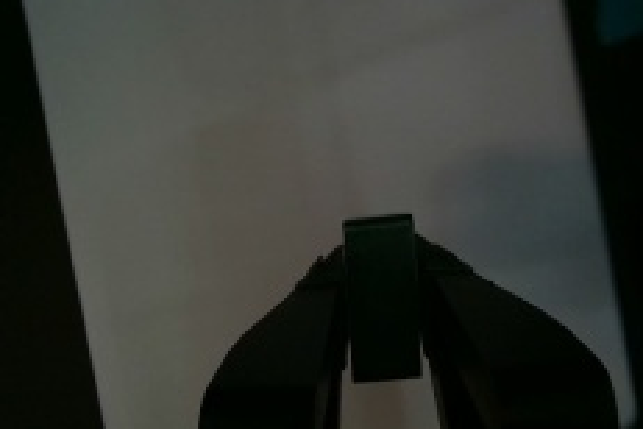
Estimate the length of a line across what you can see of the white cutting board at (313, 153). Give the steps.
Real size ≈ 29.1 cm
Edges: (61, 201), (578, 104)
Size in pixels = √((578 - 61)² + (201 - 104)²) = 526 px
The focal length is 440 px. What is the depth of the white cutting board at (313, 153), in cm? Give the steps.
Distance = focal length × real size / size in pixels = 440 × 29.1 / 526 = 24.3 cm
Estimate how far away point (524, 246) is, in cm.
22.2
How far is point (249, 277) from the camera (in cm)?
24.3
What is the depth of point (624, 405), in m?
0.219
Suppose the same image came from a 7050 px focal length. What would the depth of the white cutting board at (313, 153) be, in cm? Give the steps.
Distance = focal length × real size / size in pixels = 7050 × 29.1 / 526 = 390.0 cm
